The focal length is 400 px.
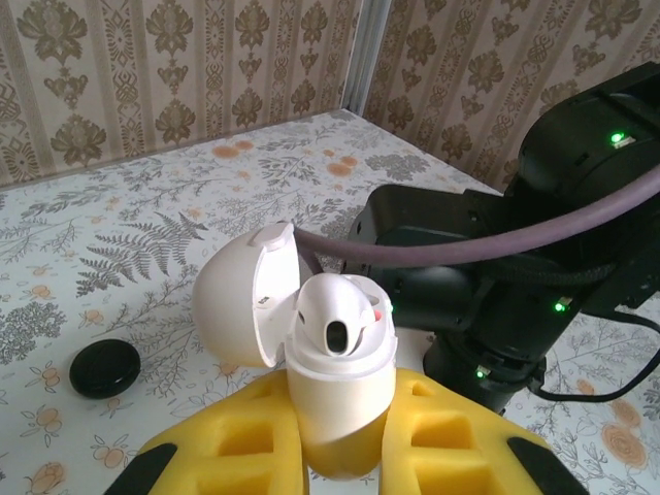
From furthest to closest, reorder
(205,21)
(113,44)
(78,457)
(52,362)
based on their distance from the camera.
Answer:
1. (205,21)
2. (113,44)
3. (52,362)
4. (78,457)

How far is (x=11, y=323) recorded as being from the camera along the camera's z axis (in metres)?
0.341

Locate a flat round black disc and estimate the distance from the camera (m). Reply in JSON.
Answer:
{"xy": [103, 369], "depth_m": 0.309}

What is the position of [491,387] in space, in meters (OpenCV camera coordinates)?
(0.090, 0.079, 0.227)

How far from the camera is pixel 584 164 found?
163mm

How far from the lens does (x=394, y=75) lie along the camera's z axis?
83.8cm

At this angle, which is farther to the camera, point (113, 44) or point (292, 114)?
point (292, 114)

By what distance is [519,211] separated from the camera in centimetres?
20.4

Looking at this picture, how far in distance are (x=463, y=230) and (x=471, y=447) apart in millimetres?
125

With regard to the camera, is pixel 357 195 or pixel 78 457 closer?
pixel 78 457

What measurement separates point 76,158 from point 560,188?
0.590 meters

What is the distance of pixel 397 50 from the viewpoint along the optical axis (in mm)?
811

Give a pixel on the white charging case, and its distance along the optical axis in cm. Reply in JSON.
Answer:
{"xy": [340, 387], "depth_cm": 6.5}

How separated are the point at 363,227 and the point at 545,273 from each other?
0.275 feet

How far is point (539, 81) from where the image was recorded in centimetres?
66.2

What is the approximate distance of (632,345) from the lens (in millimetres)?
475

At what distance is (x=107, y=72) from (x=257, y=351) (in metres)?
0.583

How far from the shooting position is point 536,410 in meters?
0.380

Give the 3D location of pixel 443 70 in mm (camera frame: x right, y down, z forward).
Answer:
(211, -339, 763)
